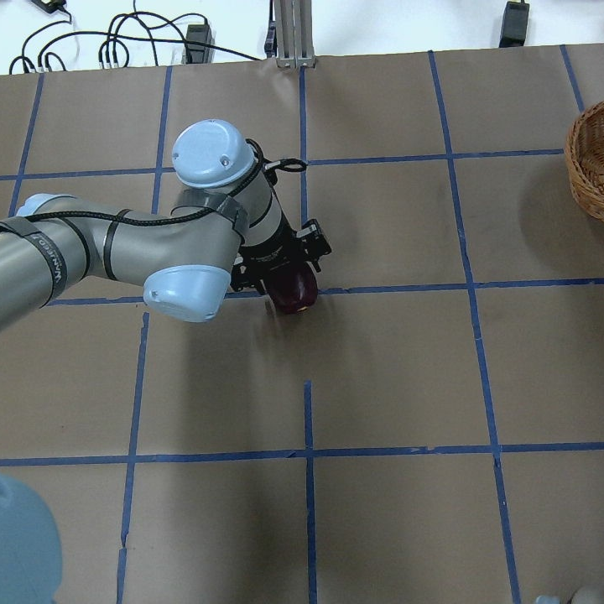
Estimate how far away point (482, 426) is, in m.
0.791
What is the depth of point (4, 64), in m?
1.215
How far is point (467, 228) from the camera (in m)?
0.912
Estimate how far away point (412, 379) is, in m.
0.823
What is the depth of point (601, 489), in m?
0.748
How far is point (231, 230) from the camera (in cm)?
57.6
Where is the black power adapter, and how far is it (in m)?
(195, 54), 1.169 m
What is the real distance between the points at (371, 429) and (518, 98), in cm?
63.3
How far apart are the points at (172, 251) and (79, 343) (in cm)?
39.1
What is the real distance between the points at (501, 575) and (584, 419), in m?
0.233
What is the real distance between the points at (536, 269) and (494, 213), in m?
0.112
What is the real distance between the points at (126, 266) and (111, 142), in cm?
54.4
